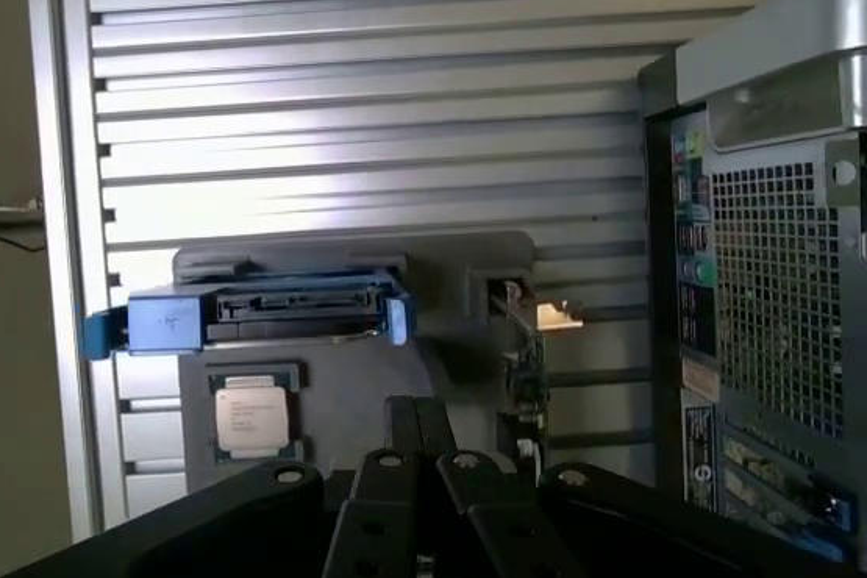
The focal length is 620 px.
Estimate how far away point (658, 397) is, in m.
0.37
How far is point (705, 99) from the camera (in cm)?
30.2
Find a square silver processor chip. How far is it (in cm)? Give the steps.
Position in the image: (250, 405)
Edge pixels: (249, 376), (254, 456)
Size in pixels = √((254 − 249)² + (456 − 376)²) = 80 px
Real size ≈ 4.7 cm
Distance = focal length × real size ÷ size in pixels = 620 × 4.7 ÷ 80 = 36.4 cm
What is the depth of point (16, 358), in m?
1.23
